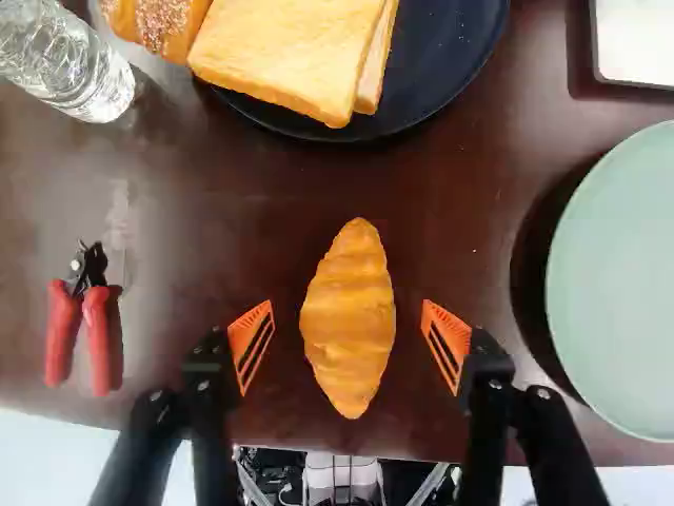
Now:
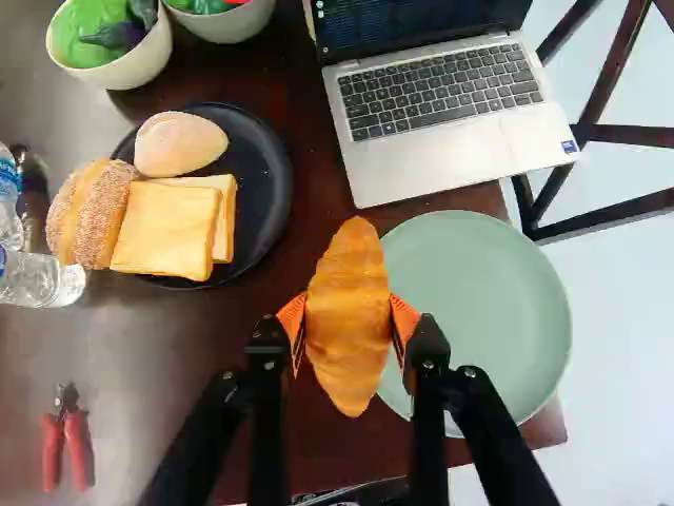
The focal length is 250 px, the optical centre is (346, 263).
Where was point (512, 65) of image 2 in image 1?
out of view
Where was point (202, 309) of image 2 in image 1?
[313, 180]
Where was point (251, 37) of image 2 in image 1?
out of view
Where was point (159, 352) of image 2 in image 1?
[238, 229]
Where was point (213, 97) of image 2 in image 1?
out of view
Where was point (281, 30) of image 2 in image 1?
out of view
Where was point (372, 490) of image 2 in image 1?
hidden
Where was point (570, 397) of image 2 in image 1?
hidden
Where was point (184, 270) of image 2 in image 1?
[316, 96]
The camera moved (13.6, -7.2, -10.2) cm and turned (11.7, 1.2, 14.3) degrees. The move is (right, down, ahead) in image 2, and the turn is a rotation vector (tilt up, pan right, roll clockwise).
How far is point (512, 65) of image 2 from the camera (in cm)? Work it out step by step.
Match in image 1: out of view, so can't triangulate
Estimated depth ≈ 34.0 cm
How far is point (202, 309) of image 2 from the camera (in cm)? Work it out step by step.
Match in image 1: (313, 180)
Lens distortion: small
Corrected for the turn = (313, 180) rotated by (-11.7, -1.2, -14.3) degrees = (297, 244)
Disparity in x = 297 − 202 = 95 px
Pixels from centre = 297 − 346 = -49 px
Depth = (focal length × move right − pixels from centre × move ahead) ÷ disparity = (250 × 13.6 − (-49) × (-10.2)) ÷ 95 = (3400 − 499.8) ÷ 95 = 2900.2 ÷ 95 = 30.5 cm
